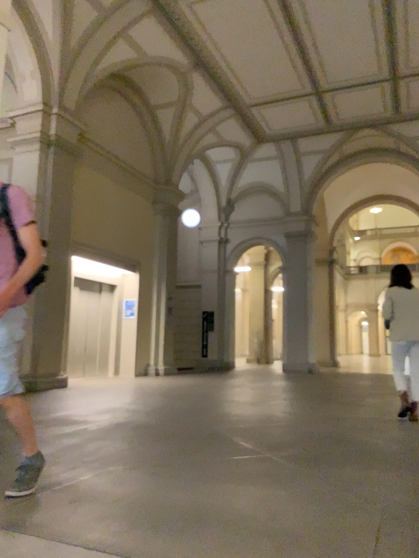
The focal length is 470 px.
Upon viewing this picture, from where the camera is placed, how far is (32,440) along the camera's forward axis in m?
2.50

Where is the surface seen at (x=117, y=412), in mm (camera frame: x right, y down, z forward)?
(-944, 1375, 4793)

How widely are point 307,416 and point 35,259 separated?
133 inches

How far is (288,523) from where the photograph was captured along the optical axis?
6.81ft

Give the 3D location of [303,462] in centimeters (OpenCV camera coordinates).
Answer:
(61, 122, 310)

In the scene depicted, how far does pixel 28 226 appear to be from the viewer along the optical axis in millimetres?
2324

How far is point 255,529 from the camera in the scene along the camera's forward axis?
6.56ft

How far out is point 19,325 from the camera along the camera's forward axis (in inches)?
89.5

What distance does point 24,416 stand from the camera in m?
2.39

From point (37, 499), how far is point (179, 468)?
877 millimetres

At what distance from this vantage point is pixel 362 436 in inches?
154

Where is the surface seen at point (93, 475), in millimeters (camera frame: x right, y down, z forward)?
(-674, 1145, 2717)

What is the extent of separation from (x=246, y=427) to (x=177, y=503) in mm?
2002

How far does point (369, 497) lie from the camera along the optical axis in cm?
244

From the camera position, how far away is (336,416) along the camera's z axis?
15.6 ft
